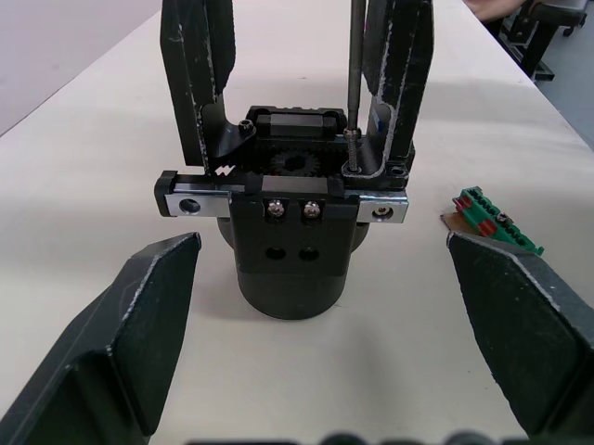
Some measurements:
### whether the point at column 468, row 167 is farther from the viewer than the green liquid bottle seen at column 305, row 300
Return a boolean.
I can't find the green liquid bottle in this picture.

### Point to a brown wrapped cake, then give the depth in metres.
There isn't a brown wrapped cake in this view.

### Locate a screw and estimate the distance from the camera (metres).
column 353, row 137, 0.11 metres

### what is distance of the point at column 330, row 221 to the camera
0.10 metres

